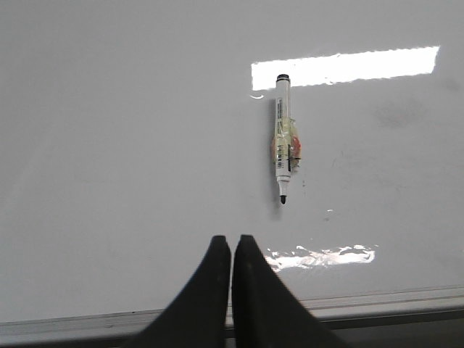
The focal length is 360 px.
Horizontally, the marker is offset from the gripper to the right.
The remaining forward travel before the fingers are even with the marker is 23.7 centimetres.
